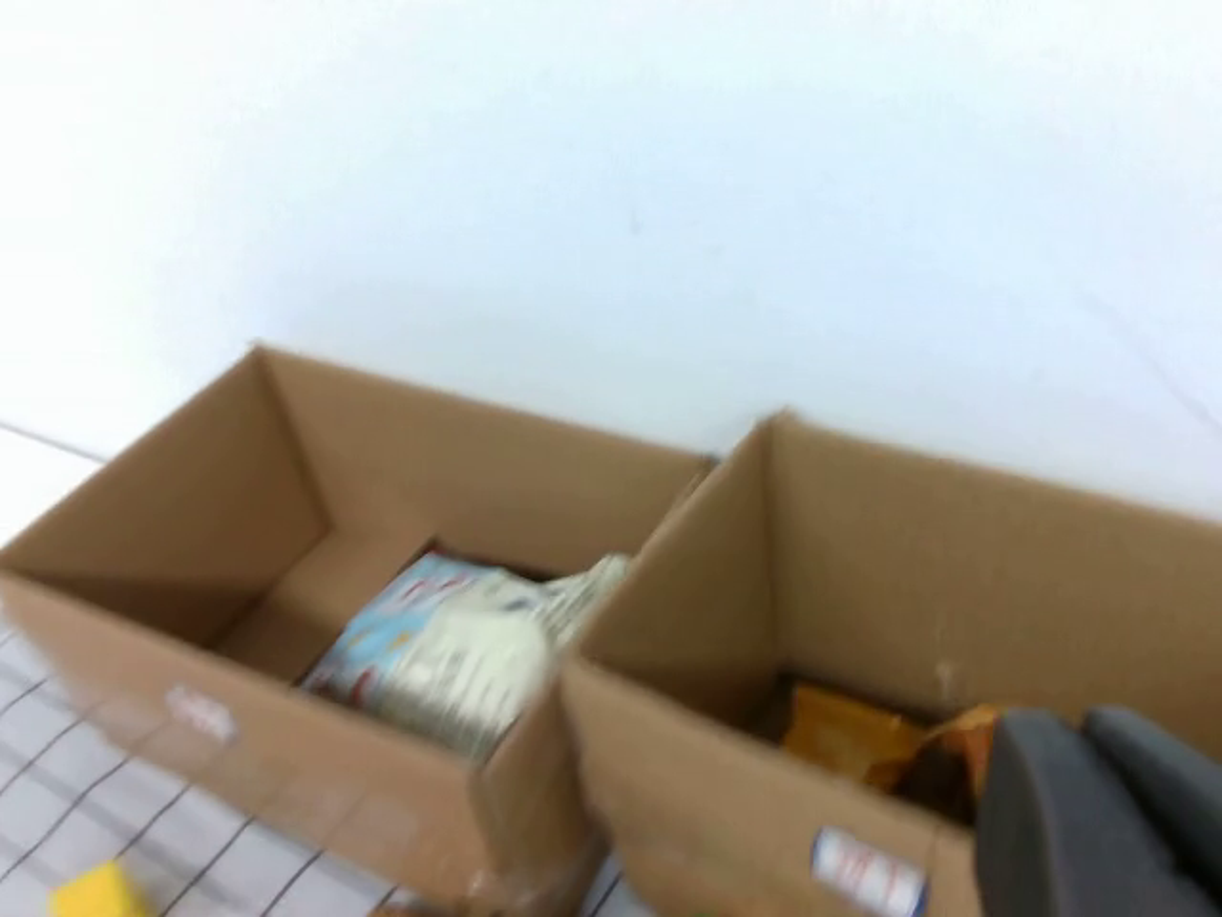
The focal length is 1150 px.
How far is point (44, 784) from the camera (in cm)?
64.4
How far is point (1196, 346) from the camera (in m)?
0.41
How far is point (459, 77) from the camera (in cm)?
48.2
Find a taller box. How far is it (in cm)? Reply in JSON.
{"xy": [184, 587], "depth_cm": 67.3}
